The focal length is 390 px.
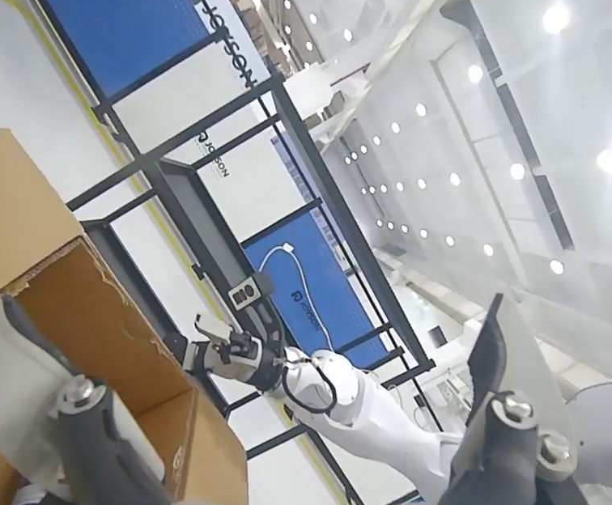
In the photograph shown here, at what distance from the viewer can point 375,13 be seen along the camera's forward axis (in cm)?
545.0

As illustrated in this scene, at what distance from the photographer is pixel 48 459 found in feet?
0.245

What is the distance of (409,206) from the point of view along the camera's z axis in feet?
21.327

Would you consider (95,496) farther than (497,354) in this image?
No

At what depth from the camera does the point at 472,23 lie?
498.3 centimetres

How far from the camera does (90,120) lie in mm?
2835

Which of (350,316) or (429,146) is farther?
(429,146)

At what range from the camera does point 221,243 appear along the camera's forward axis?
1.156 m

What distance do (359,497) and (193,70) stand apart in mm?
3863

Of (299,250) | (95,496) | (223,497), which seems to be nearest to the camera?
(95,496)

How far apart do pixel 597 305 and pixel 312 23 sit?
5.640 metres

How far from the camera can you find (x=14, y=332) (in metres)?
0.081

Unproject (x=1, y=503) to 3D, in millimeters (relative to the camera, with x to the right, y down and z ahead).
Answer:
(-282, 230, 323)

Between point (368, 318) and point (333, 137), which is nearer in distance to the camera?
point (368, 318)

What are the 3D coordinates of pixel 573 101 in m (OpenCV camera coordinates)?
(3.031, -1.715, 4.392)

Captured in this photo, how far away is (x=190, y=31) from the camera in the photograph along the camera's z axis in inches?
115.79

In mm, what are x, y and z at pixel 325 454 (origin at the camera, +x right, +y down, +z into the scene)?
(172, 1821, 3361)

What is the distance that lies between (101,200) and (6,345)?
256.3 centimetres

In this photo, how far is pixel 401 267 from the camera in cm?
640.0

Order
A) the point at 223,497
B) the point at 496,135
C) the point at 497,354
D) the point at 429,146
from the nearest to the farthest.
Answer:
the point at 497,354 → the point at 223,497 → the point at 496,135 → the point at 429,146

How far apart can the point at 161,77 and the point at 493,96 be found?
425.3cm

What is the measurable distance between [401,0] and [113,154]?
12.872 ft

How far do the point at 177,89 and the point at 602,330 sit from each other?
19.661 ft
